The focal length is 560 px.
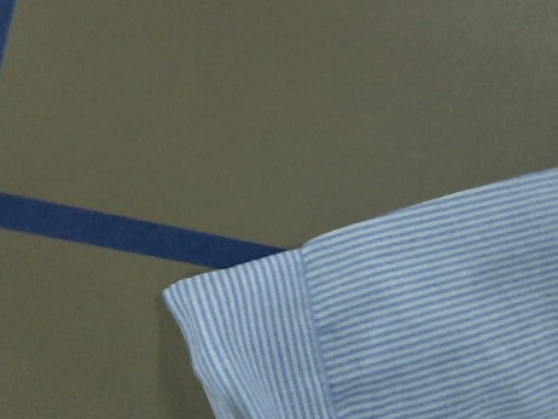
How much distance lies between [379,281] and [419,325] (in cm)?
1.9

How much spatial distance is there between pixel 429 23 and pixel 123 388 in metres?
0.15

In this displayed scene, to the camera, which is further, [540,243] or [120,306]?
[540,243]

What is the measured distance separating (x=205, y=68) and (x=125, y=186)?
0.04 m

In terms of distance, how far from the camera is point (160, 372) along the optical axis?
162 millimetres

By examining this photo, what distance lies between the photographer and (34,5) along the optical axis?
163mm

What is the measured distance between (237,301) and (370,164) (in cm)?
6.0

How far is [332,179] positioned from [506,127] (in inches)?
2.49

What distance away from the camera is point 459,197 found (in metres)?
0.18

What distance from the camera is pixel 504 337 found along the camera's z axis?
0.586 feet

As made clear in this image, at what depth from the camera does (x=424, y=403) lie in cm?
17.0

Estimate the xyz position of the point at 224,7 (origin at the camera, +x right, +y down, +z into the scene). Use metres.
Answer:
(-0.017, -0.061, 0.173)

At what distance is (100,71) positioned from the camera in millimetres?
165

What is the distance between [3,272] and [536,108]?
176 mm

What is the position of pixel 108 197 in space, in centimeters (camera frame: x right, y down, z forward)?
(-4.9, -0.3, 16.3)

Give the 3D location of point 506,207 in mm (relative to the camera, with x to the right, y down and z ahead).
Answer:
(75, -1, 184)

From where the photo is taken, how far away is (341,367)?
166 millimetres

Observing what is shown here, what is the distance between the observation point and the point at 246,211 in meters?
0.17

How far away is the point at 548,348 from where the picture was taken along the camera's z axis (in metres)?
0.18

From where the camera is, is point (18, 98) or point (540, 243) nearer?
point (18, 98)

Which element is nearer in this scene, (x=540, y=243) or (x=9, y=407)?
(x=9, y=407)
